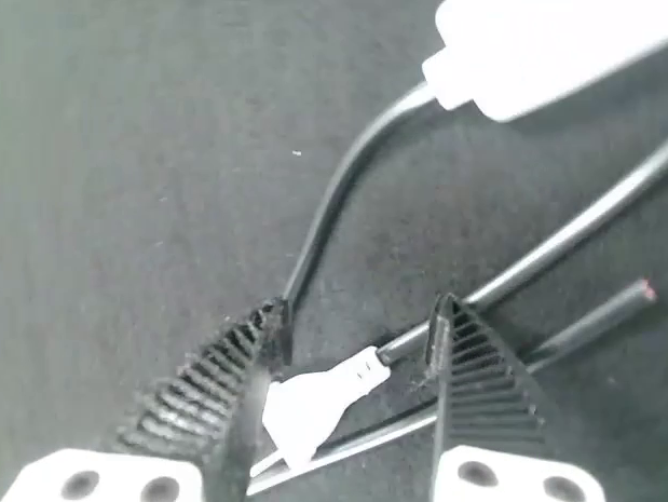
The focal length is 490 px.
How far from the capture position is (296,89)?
0.145 m

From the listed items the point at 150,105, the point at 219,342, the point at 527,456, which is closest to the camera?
the point at 527,456

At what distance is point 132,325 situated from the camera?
179mm

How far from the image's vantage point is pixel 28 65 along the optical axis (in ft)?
0.624

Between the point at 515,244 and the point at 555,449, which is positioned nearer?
the point at 555,449

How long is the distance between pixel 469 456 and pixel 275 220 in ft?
0.309

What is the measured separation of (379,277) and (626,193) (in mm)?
64

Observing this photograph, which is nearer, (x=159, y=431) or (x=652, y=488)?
(x=159, y=431)

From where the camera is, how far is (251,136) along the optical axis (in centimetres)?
15.3

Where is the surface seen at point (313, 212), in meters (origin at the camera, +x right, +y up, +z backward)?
(-0.006, 0.012, -0.147)

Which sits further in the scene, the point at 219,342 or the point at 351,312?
the point at 351,312

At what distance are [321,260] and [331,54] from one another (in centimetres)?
6.0

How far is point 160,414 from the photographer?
0.287 ft

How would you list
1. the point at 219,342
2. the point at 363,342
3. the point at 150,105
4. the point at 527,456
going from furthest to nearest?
the point at 150,105 → the point at 363,342 → the point at 219,342 → the point at 527,456

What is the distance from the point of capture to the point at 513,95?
0.110m

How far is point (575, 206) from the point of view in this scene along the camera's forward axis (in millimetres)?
119

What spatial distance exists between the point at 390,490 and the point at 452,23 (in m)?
0.126

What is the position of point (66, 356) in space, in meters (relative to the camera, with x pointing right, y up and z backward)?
(-0.107, -0.042, -0.195)

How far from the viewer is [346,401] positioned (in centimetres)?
14.2

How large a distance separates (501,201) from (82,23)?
16.0cm

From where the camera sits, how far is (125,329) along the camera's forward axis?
181mm

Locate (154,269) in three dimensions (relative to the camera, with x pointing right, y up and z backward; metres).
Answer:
(-0.063, -0.006, -0.173)

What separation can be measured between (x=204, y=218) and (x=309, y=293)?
0.045 m
